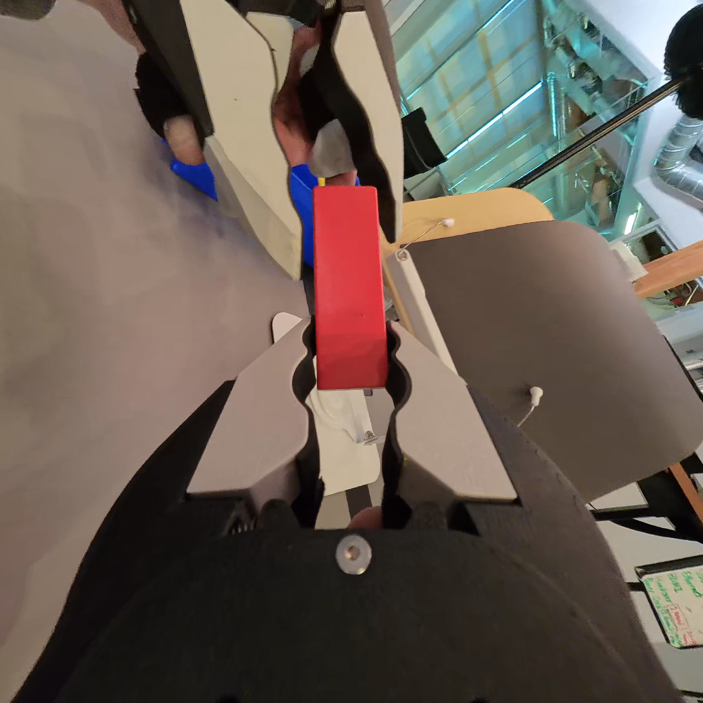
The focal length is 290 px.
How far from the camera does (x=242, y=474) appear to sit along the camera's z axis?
6.6 cm

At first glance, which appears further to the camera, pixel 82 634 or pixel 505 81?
pixel 505 81

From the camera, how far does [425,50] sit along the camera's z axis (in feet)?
13.550

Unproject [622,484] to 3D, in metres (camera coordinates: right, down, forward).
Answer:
(0.250, 0.123, 0.272)

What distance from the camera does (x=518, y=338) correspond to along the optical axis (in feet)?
0.986

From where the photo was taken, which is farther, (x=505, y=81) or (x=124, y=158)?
(x=505, y=81)

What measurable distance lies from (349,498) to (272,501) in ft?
1.076

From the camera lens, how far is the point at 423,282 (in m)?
0.299

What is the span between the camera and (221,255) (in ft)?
1.143

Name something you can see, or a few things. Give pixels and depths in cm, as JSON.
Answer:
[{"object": "red block", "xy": [348, 285], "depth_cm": 12.4}, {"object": "whiteboard", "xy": [677, 608], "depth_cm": 87.4}]

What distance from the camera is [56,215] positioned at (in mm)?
227

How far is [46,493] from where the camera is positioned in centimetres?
16.6

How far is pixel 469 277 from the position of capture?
312mm

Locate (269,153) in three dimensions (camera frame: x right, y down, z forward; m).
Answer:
(-0.030, -0.073, 0.109)

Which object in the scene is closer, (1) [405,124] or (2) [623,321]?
(2) [623,321]

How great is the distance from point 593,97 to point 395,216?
225.33 inches

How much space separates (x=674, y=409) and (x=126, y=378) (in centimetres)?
53.1

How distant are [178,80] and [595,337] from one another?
0.403 meters
